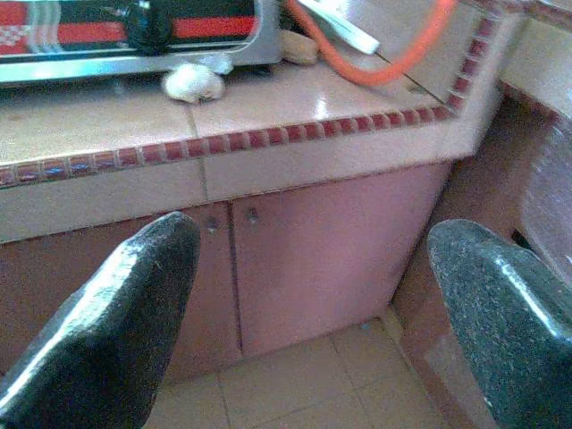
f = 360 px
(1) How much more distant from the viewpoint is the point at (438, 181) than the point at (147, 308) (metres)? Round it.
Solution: 0.51
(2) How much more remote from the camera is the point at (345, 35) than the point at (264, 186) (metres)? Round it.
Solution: 0.13
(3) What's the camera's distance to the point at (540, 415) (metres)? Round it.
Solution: 0.06
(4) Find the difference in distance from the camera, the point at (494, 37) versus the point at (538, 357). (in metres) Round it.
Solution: 0.30
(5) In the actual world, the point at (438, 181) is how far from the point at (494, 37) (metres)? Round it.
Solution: 0.26
